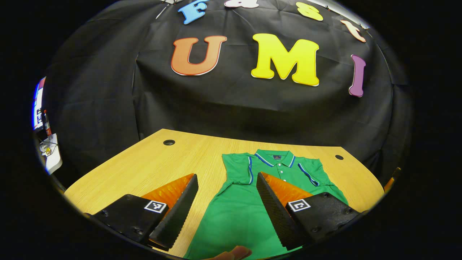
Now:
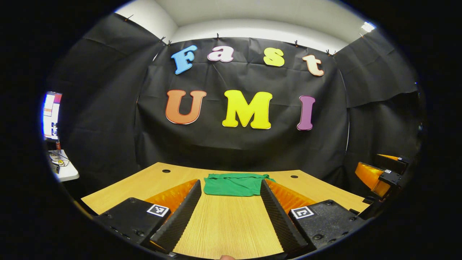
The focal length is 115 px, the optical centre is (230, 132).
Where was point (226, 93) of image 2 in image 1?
[255, 36]
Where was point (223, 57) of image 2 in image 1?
[246, 4]
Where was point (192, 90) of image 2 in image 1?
[206, 36]
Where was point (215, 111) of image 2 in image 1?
[240, 57]
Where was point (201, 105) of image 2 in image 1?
[221, 51]
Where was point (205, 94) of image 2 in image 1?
[225, 38]
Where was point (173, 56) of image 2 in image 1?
[180, 10]
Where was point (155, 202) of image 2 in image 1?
on the gripper
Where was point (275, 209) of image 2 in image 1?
on the gripper
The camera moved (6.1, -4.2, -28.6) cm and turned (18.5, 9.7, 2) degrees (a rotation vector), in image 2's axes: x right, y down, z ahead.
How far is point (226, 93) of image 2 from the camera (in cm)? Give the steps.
Match in image 1: (255, 36)
Lens distortion: too large to triangulate
Depth by eye: about 76.8 cm
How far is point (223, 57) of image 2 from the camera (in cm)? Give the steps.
Match in image 1: (246, 4)
Lens distortion: too large to triangulate
Depth by eye: about 74.2 cm
